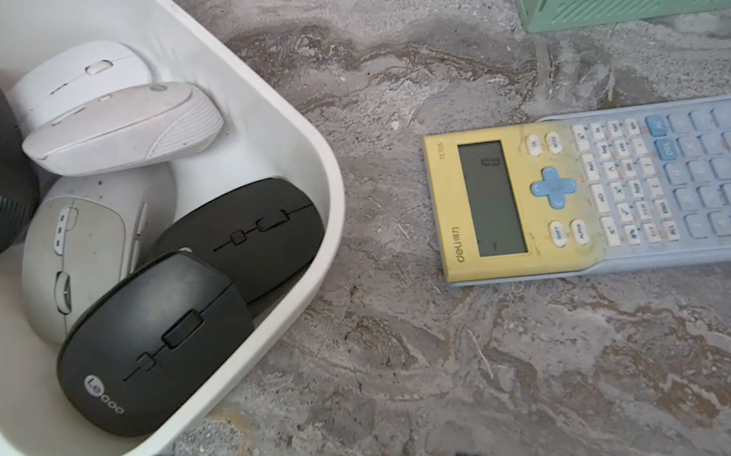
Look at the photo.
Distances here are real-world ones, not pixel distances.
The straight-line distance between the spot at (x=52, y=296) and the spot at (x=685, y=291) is 308 mm.
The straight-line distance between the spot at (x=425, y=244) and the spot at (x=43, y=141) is 202 mm.
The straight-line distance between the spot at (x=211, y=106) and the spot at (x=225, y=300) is 110 mm.
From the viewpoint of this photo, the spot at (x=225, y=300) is 168 mm away.
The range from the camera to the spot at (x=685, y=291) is 230 mm.
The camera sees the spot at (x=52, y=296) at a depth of 190 mm.
